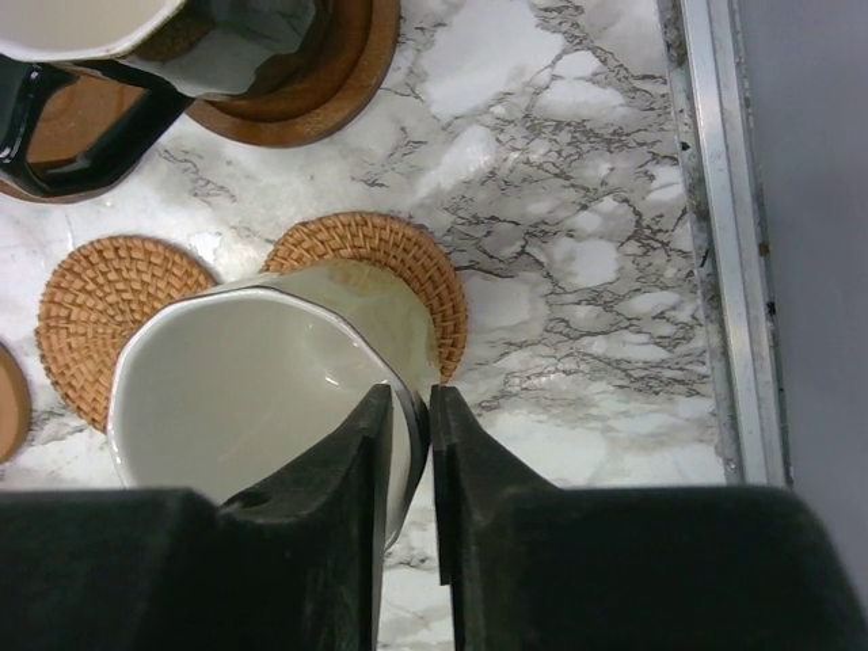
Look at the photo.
Taken left-right from the claw, the woven coaster at 113,284 is located 0.15 metres left.
Measured along the approach axis, the fingertips are short of the woven coaster at 113,284 by 0.10 metres.
The forward offset of the tan coaster at 14,385 from the gripper's fingertips along the gripper's pointing direction is 0.07 metres.
With the gripper as reference, the tan coaster at 14,385 sits to the left.
